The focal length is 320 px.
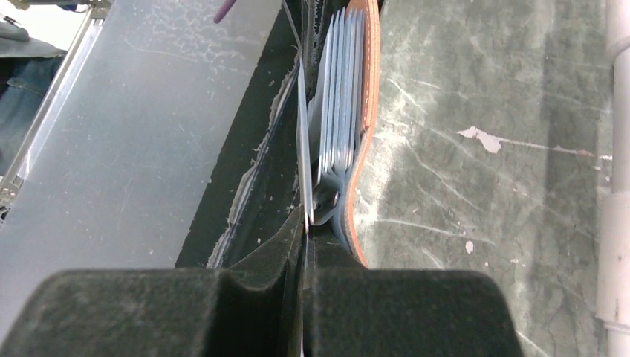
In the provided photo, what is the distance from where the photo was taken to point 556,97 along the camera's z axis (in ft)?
0.767

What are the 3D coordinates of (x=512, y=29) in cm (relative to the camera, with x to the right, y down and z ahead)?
(15.7, -12.1, 26.1)

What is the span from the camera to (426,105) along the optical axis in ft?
0.897

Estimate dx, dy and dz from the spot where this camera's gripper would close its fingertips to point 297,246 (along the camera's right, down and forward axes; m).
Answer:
(-0.001, 0.003, -0.051)

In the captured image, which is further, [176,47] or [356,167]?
[176,47]

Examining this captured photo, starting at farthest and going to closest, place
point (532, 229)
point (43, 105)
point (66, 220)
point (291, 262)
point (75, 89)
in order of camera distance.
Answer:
1. point (43, 105)
2. point (75, 89)
3. point (66, 220)
4. point (532, 229)
5. point (291, 262)

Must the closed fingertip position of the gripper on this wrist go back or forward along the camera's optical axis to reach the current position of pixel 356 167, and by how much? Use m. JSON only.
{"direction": "back", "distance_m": 0.044}

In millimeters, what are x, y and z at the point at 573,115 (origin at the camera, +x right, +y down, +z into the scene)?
(179, -43, 226)

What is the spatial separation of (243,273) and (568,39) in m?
0.293

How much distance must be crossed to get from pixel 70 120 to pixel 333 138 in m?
0.574

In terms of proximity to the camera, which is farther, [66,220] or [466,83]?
[66,220]

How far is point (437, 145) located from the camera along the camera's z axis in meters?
0.260

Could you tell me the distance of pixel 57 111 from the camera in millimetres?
537

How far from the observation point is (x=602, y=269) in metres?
0.158

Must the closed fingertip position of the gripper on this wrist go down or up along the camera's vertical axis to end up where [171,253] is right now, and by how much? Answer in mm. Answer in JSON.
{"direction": "down", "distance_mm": 63}

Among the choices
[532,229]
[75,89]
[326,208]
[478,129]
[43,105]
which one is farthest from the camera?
[43,105]

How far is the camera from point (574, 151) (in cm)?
22.0

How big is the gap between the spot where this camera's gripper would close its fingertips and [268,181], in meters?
0.175

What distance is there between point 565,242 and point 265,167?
0.819 feet

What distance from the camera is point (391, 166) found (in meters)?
0.271

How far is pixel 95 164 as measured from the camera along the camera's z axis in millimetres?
445

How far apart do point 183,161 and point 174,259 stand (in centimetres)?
11.0

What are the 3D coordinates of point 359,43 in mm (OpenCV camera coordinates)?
(14, -47, 113)

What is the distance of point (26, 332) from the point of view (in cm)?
3.0

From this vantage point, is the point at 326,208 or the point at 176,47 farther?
the point at 176,47

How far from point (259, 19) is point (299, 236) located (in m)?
0.355

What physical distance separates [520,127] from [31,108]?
0.964 m
